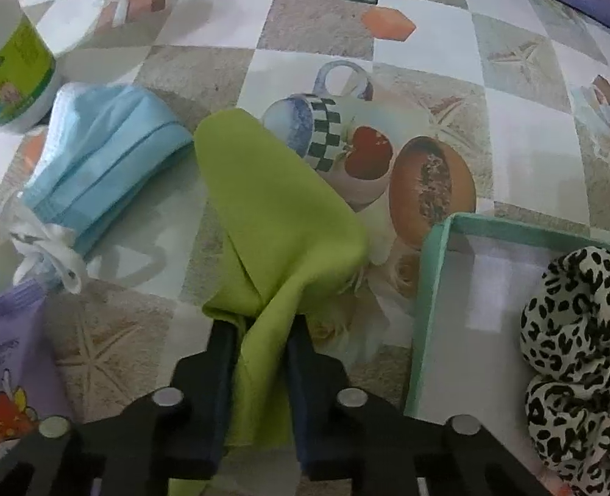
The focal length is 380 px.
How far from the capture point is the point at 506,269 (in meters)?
0.140

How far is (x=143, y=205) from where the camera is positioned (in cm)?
15.1

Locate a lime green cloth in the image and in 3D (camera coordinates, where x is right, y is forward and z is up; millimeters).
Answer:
(277,212), at (-9, 123, 12)

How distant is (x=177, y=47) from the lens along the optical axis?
0.180 meters

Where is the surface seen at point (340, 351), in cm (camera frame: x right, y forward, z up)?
(1.4, 13.6, -3.8)

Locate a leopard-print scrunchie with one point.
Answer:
[594,365]

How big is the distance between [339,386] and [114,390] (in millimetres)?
94

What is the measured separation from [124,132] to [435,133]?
5.54 inches

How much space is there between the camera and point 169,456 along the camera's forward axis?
6.4 cm

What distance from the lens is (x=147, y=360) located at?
0.133 m

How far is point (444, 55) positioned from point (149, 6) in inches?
7.39

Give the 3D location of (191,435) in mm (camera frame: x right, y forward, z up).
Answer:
(-23, 71, -41)

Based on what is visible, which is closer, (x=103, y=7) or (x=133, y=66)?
(x=133, y=66)

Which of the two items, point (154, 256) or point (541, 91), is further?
point (541, 91)

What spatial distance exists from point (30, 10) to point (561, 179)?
39.7cm

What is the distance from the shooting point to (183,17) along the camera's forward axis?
0.618ft

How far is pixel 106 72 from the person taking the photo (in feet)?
0.578

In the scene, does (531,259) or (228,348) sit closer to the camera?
(228,348)

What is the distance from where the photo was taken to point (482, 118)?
0.166 meters

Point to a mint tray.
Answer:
[429,279]
